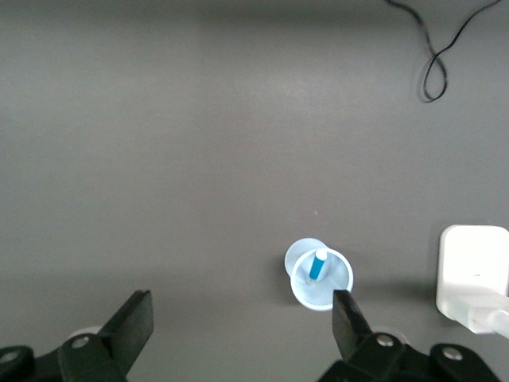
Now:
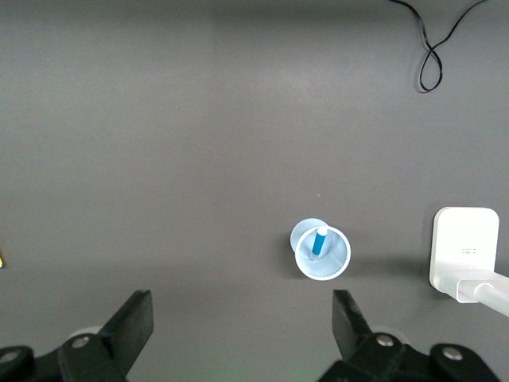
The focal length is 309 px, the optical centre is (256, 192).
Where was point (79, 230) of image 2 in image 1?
[47, 252]
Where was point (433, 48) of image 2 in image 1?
[437, 54]
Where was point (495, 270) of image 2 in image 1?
[508, 295]
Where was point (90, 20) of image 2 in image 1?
[63, 19]
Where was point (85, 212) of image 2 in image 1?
[55, 232]
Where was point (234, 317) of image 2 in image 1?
[222, 349]
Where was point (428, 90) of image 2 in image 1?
[432, 99]
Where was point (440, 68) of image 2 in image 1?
[444, 75]
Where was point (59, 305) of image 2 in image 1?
[21, 339]
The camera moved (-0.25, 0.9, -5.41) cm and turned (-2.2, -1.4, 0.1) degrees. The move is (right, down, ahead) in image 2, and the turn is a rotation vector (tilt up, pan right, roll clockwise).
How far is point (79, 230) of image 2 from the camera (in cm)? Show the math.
In image 1: (47, 252)
Lens distortion: small
Corrected for the turn = (47, 252) rotated by (2.2, 1.4, -0.1) degrees = (59, 239)
Parallax in x = 59 − 79 = -20 px
Pixels from centre = 59 − 256 = -197 px
Depth = (focal length × move right − pixels from centre × move ahead) ÷ parallax = (309 × (-0.25) − (-197) × (-5.41)) ÷ (-20) = (-77.25 − 1065.77) ÷ (-20) = -1143.02 ÷ (-20) = 57.2 cm
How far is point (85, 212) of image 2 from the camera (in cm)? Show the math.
In image 1: (55, 232)
Lens distortion: small
Corrected for the turn = (55, 232) rotated by (2.2, 1.4, -0.1) degrees = (66, 220)
Parallax in x = 66 − 85 = -19 px
Pixels from centre = 66 − 256 = -190 px
Depth = (focal length × move right − pixels from centre × move ahead) ÷ parallax = (309 × (-0.25) − (-190) × (-5.41)) ÷ (-19) = (-77.25 − 1027.9) ÷ (-19) = -1105.15 ÷ (-19) = 58.2 cm
